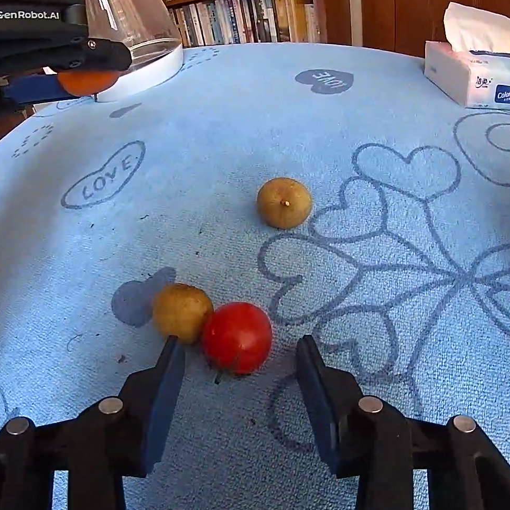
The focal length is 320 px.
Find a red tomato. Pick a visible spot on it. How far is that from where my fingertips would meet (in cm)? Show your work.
Where the fingertips would meet: pixel (240, 352), depth ≈ 12.9 cm
Red tomato: pixel (236, 337), depth ≈ 11.3 cm
Ahead = object depth - fingertip depth = 11.3 - 12.9 = -1.6 cm
Right of the fingertips ≈ -0.2 cm
Down from the fingertips ≈ -1.0 cm
Distance = sqrt(ahead^2 + right^2 + down^2) = sqrt((-1.6)^2 + (-0.2)^2 + (-1.0)^2) = 1.9 cm
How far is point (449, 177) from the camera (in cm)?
16.9
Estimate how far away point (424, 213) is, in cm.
15.5
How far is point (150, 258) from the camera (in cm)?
17.1
